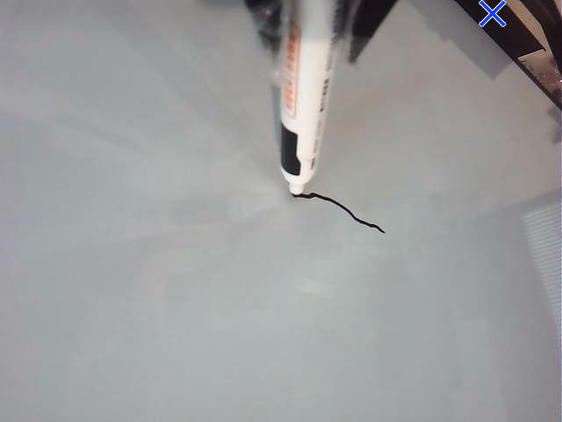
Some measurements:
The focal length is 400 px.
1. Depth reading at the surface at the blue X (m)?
0.520 meters
